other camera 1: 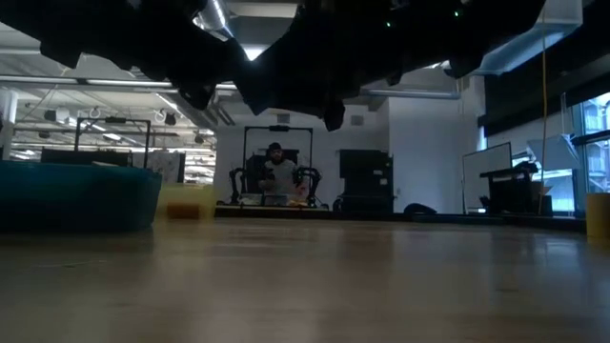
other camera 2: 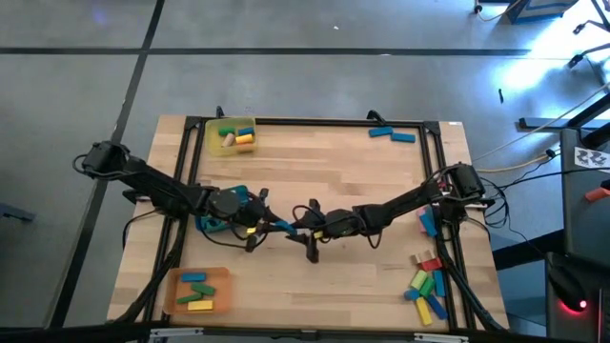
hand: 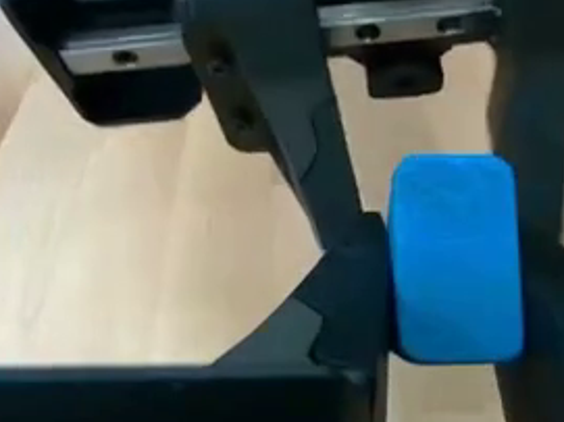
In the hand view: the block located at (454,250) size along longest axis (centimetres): 2.5
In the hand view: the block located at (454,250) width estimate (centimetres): 1.6
